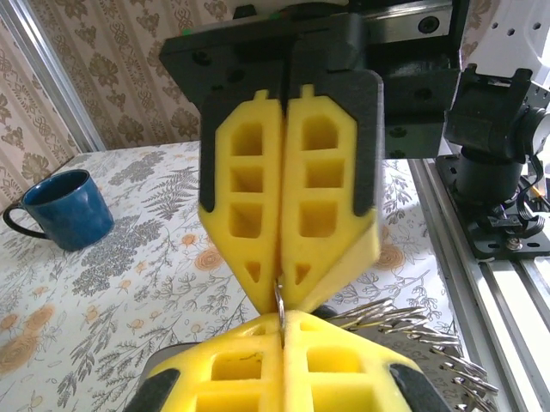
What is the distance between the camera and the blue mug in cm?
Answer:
42.5 cm
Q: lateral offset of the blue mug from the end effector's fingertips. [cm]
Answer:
27.4 cm to the left
